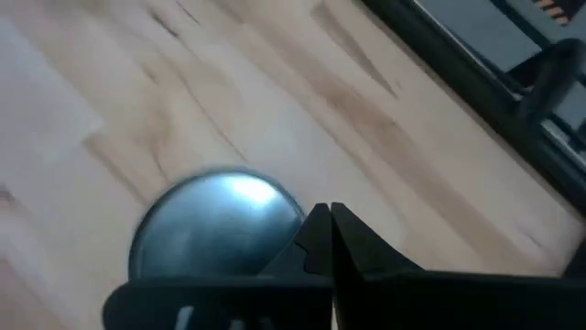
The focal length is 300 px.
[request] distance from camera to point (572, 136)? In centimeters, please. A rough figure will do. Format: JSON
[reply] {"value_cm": 24}
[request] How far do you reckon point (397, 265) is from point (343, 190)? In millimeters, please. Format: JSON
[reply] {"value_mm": 166}
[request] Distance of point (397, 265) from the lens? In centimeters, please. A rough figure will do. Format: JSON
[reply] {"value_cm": 6}
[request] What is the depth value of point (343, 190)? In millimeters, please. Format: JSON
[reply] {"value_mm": 228}
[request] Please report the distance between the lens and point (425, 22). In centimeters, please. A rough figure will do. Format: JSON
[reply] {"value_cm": 26}
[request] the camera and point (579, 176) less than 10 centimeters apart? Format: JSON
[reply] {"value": false}
